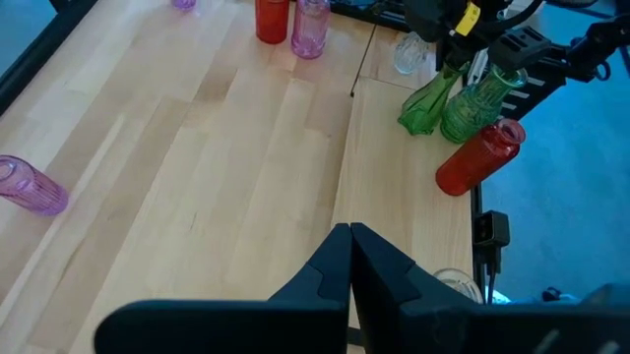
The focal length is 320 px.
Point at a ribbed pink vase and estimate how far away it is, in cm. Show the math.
Pixel: (309, 25)
Edges: (294, 26), (326, 30)
Span in pixels = √((326 − 294)² + (30 − 26)²) = 32 px
Physical span ≈ 5.8 cm
Depth = focal length × physical span / span in pixels = 320 × 5.8 / 32 = 58.0 cm
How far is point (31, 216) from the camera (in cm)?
40.7
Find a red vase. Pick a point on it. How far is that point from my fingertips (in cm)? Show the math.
Where the fingertips would meet: pixel (347, 235), depth ≈ 11.0 cm
Red vase: pixel (493, 147), depth ≈ 37.6 cm
Forward = object depth − fingertip depth = 37.6 − 11.0 = 26.6 cm
Right of the fingertips ≈ 19.9 cm
Down from the fingertips ≈ -5.8 cm
Straight-line distance = √(forward² + right² + down²) = √(26.6² + 19.9² + (-5.8)²) = 33.7 cm
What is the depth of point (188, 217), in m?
0.438
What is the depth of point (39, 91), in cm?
48.5
